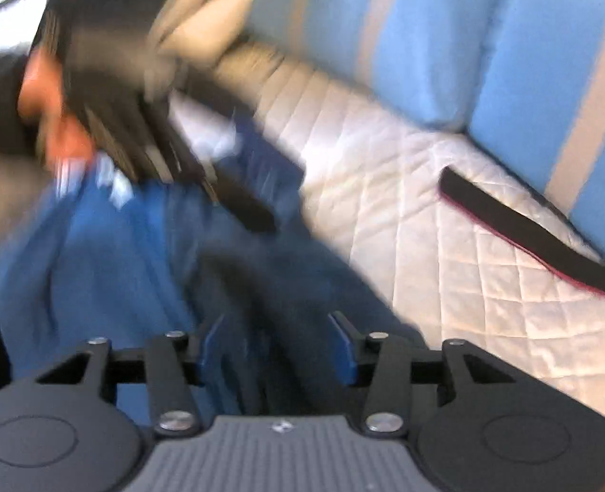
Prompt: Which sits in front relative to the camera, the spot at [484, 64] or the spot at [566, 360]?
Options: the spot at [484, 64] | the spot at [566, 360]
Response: the spot at [566, 360]

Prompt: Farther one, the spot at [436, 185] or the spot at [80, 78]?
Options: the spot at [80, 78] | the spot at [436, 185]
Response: the spot at [436, 185]

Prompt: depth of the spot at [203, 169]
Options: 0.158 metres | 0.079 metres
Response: 0.158 metres

